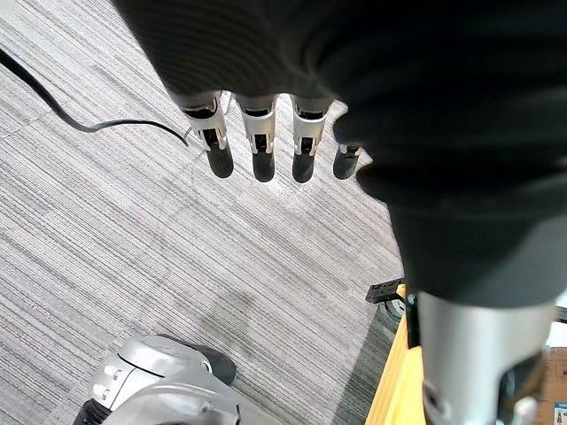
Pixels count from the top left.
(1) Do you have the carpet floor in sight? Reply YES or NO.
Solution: YES
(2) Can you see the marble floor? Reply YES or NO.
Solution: NO
